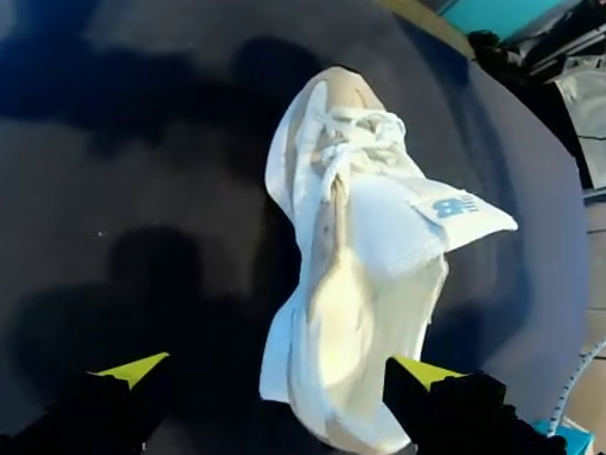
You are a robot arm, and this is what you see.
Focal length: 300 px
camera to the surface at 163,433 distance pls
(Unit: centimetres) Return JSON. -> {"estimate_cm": 18.2}
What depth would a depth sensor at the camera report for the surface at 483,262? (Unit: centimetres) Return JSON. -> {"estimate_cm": 32.6}
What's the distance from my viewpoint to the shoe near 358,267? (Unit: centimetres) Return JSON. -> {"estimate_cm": 12.9}
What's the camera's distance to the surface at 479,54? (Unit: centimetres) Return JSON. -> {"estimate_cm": 181.2}
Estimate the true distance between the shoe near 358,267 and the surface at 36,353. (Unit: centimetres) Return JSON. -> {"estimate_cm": 25.8}
